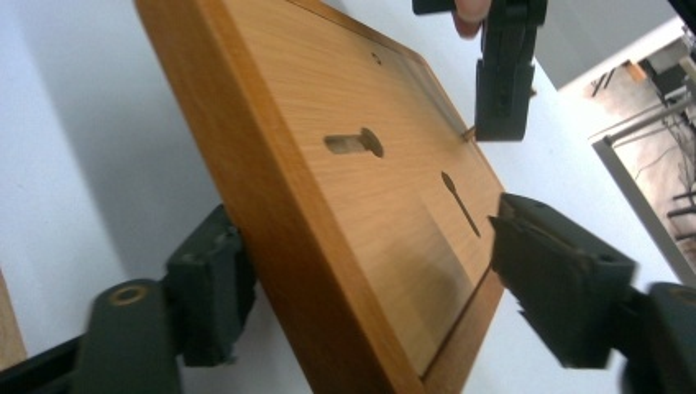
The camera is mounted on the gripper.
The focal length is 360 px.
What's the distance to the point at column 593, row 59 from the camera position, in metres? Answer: 1.351 m
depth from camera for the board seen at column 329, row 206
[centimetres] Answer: 7.0 cm
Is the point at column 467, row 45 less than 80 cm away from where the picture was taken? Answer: yes
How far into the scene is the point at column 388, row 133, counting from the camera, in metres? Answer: 0.112 m
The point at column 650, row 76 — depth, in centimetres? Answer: 453.9 cm
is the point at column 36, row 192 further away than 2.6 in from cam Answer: yes
